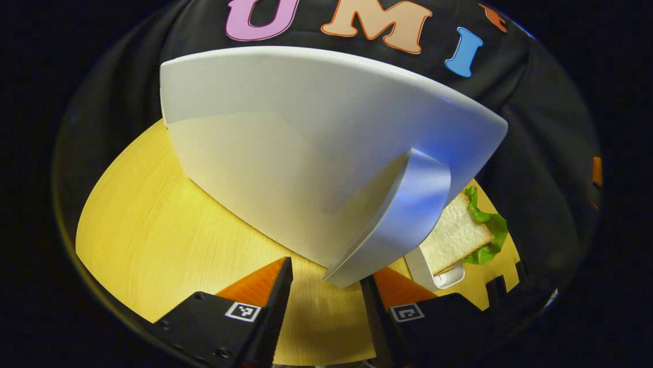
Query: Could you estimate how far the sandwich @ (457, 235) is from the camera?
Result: 193 mm
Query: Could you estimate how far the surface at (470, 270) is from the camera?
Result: 230 mm
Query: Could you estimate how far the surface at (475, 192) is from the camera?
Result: 197 mm
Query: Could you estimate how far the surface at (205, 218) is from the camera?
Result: 234 mm
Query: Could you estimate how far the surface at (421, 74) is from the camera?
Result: 462 mm
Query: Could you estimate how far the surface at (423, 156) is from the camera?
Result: 67 mm
